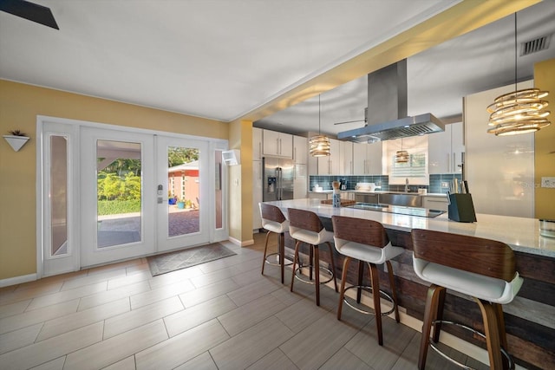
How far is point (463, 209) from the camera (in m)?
1.663
